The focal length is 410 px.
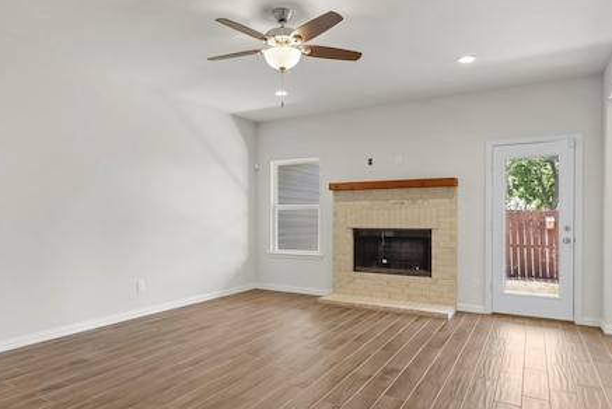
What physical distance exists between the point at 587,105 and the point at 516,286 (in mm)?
2133

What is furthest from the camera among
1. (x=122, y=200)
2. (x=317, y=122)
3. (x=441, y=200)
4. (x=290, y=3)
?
(x=317, y=122)

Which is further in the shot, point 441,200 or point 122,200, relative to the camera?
point 441,200

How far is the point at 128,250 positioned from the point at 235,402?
108 inches

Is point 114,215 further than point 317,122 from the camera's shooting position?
No

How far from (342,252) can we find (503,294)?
2084mm

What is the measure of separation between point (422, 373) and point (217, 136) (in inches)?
170

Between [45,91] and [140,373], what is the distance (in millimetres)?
2781

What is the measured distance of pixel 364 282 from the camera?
582 cm

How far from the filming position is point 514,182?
16.8 feet

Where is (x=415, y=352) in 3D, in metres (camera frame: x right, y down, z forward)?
(0.94, 1.29, 3.59)

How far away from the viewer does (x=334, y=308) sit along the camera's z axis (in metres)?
5.28

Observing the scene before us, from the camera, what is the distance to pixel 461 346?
3.78m

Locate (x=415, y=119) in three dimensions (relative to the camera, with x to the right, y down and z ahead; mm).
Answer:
(1432, -1112, 5700)

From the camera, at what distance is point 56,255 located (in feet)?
12.6

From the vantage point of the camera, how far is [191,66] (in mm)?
4254

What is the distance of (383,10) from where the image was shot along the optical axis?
3223mm

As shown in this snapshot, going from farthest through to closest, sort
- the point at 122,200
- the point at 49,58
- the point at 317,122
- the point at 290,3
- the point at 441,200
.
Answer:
the point at 317,122 → the point at 441,200 → the point at 122,200 → the point at 49,58 → the point at 290,3

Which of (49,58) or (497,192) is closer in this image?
(49,58)

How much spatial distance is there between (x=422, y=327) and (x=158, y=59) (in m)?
3.87

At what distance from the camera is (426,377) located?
3.01m

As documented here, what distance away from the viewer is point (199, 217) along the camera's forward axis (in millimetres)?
5679

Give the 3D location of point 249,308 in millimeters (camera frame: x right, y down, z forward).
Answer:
(-730, 1348, 5194)
